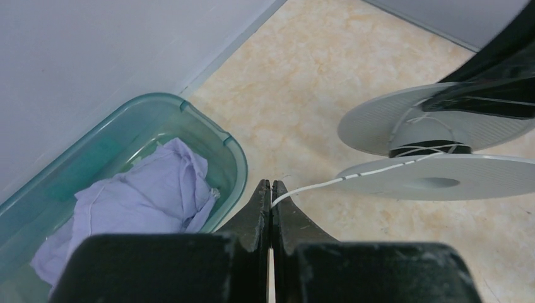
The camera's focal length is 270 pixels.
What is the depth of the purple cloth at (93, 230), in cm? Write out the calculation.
True span ≈ 27.7 cm
Edge pixels: (31, 262), (206, 175)
Span in pixels = √((206 − 31)² + (262 − 175)²) = 195 px
Distance from the camera = focal length × true span / span in pixels = 270 × 27.7 / 195 = 38.4 cm
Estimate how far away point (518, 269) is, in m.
0.418
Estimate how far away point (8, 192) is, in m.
0.383
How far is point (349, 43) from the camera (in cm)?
59.9
